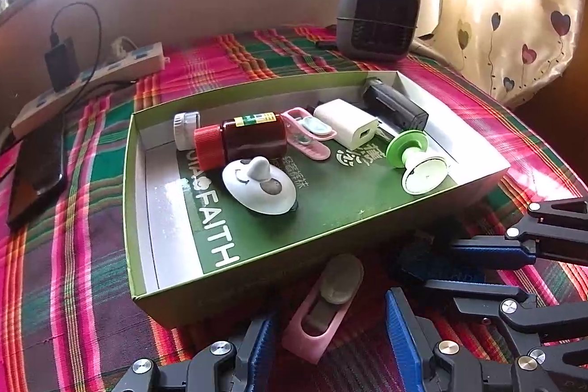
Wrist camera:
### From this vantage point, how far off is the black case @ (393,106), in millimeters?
Maybe 213 millimeters.

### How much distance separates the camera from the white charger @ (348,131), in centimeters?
Looks like 18.5 centimeters.

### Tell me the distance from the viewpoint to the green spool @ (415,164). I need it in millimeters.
158 millimeters from the camera.

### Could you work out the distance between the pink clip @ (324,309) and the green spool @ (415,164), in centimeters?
Close to 10.1 centimeters.

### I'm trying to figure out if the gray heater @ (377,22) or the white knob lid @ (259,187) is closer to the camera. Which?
It's the white knob lid.

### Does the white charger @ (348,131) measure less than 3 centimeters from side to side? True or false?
false

